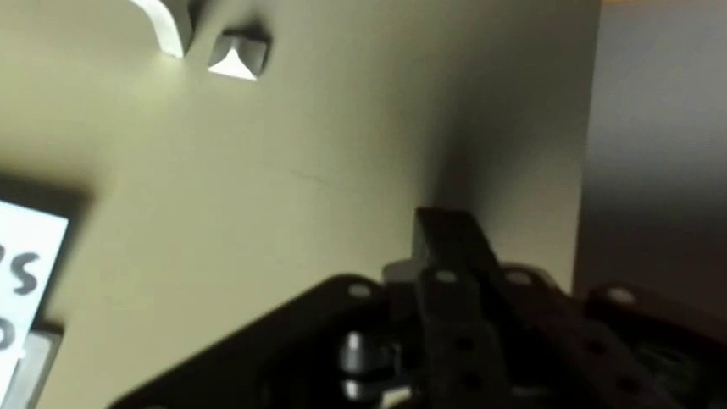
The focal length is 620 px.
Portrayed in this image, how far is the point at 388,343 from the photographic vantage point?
123 millimetres

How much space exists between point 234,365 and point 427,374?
0.03m

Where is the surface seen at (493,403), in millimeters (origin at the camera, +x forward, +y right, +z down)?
(85, 17, 27)

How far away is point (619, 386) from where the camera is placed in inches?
3.58

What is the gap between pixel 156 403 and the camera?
3.48 inches

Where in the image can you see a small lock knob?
(240, 55)

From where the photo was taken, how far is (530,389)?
0.342 ft

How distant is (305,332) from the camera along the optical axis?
4.21 inches

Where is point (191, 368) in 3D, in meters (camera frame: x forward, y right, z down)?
(0.096, -0.027, 0.026)

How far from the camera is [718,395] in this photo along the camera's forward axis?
10.8cm

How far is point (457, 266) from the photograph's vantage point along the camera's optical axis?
13.8 centimetres

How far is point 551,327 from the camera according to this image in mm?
106
